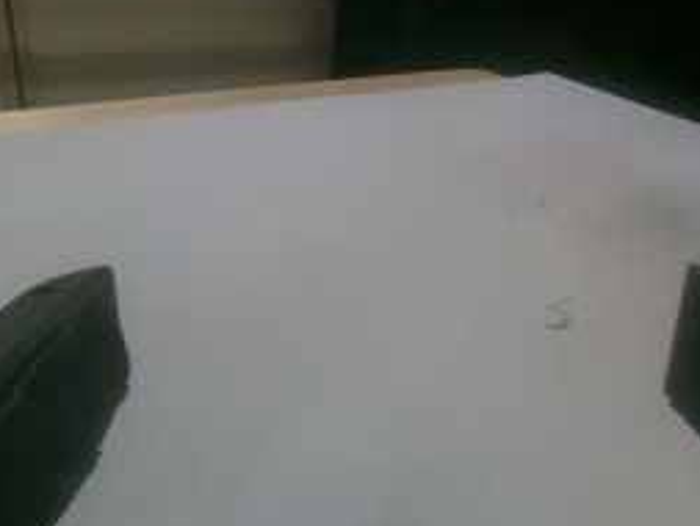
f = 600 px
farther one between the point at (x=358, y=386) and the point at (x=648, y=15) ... the point at (x=648, y=15)
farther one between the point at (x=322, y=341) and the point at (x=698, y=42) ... the point at (x=698, y=42)
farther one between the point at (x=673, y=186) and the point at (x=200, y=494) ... the point at (x=673, y=186)
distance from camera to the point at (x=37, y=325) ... 70 mm
